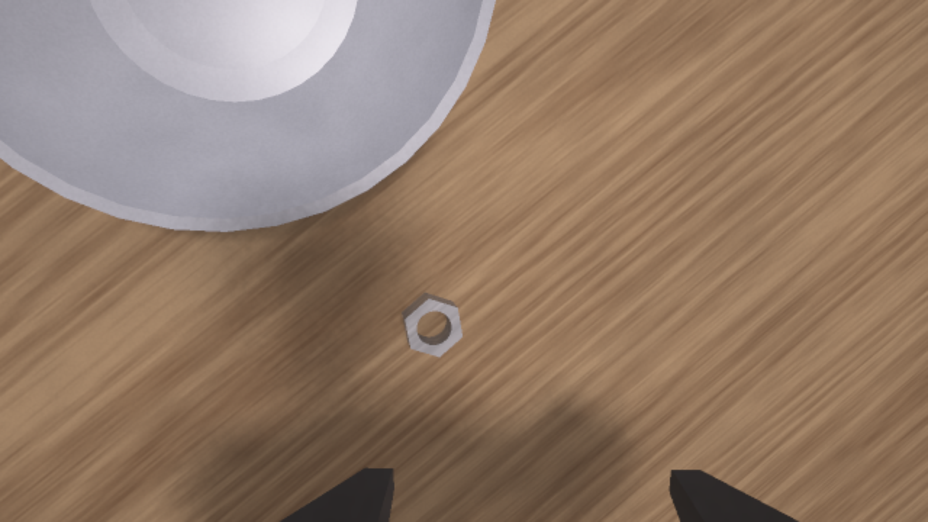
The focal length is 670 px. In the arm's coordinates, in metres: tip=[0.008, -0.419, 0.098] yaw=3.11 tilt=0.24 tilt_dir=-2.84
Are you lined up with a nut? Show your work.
Nut: pixel (440, 340)
Going straight down, the gripper lands at: (452, 350)
Error right in the image ≈ -0.005 m
Error up in the image ≈ 0.006 m
Image right, in the arm's axes = (cos(yaw), sin(yaw)) = (cos(3.11), sin(3.11)) = (-1.000, 0.032)
Image up, in the arm's axes = (-sin(yaw), cos(yaw)) = (-0.032, -1.000)
Move = error right * image right + error up * image up = -0.005 * (-1.000, 0.032) + 0.006 * (-0.032, -1.000) = (0.005, -0.006) m
Target = tip + move = (0.008, -0.419) + (0.005, -0.006) = (0.013, -0.425) m
Length of the move = sqrt(0.005^2 + (-0.006)^2) = 0.008 m
Lined up (within 0.02 m)? 0.008 < 0.02, so yes
